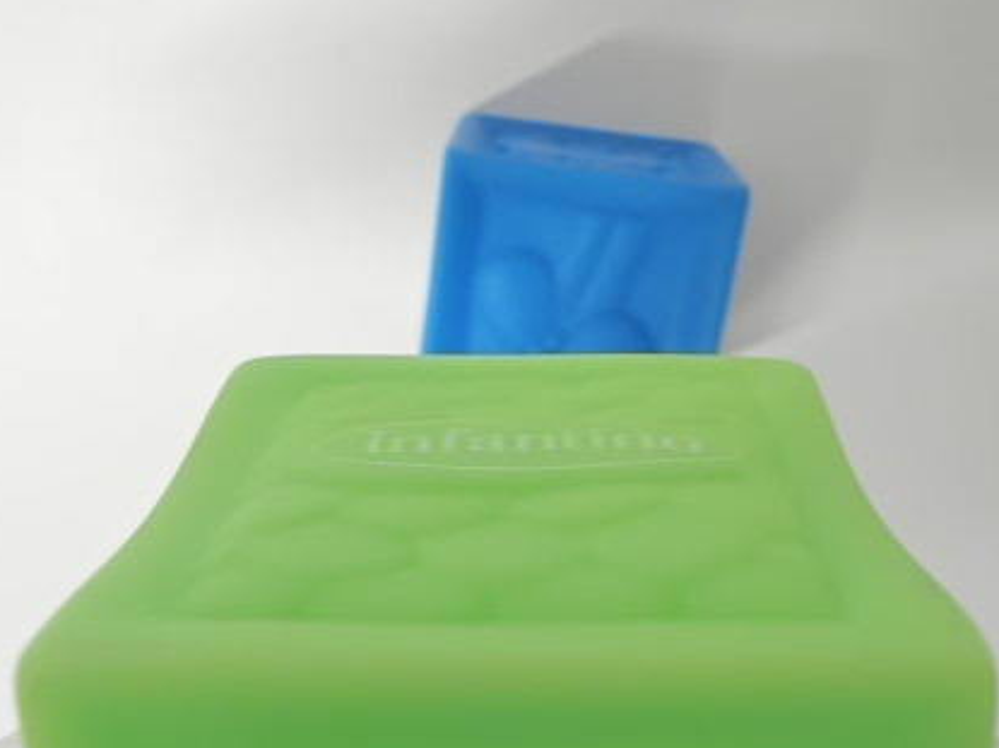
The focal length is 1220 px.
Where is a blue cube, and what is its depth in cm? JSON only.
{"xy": [583, 236], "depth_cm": 21.2}
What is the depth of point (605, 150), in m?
0.23
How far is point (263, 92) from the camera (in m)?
0.26
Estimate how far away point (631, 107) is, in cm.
25.5
